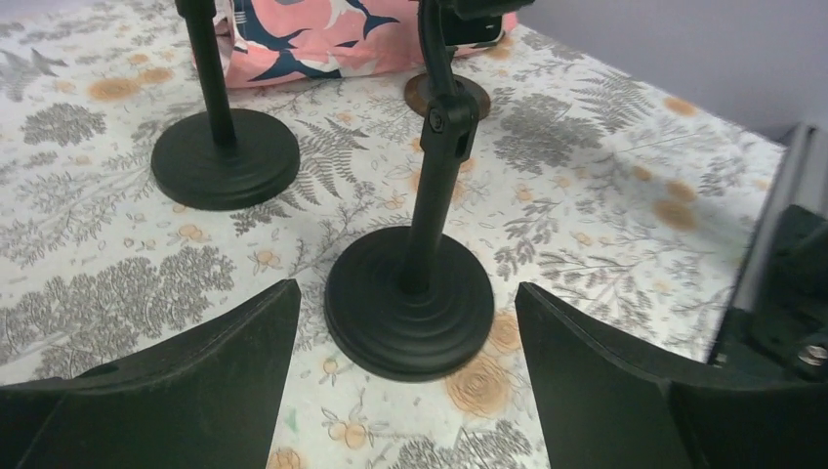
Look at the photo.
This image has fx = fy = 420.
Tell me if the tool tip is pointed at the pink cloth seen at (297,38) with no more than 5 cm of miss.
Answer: No
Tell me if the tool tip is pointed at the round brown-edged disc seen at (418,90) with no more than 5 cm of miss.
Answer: No
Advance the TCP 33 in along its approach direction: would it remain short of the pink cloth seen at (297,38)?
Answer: No
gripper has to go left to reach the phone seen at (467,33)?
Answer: No
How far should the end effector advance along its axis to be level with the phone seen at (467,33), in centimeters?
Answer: About 31.7 cm.
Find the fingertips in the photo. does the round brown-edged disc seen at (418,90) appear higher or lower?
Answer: Higher.
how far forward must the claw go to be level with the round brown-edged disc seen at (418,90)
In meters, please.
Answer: 0.323 m.
